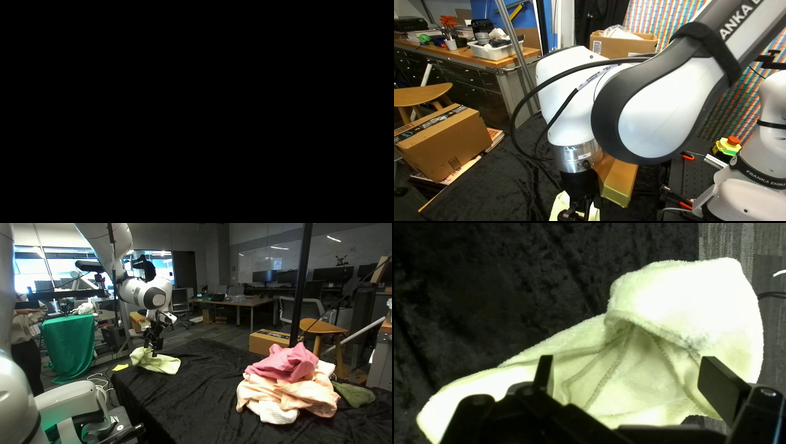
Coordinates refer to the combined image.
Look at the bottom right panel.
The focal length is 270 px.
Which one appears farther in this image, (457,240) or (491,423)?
(457,240)

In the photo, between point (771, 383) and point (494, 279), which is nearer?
point (494, 279)

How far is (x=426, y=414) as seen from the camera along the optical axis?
198 millimetres

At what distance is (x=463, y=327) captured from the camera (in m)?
0.211

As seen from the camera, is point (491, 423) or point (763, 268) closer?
point (491, 423)

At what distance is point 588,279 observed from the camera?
232 mm

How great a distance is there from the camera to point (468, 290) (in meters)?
0.209

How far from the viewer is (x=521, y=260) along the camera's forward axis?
0.712 ft

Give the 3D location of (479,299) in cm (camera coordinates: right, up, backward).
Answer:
(-8.8, 2.7, -21.2)

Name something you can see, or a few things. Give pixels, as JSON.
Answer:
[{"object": "crumpled pale-green cloth", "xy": [641, 365]}]

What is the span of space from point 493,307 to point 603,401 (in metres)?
0.113

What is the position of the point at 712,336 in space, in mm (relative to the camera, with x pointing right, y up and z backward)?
(75, -2, -170)

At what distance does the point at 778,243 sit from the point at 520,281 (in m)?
1.496

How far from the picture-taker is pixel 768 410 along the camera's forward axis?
0.335ft

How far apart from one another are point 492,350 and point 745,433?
18.3cm

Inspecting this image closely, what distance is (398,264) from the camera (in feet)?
0.639

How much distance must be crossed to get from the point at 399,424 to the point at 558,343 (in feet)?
0.457

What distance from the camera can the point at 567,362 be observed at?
0.218 meters
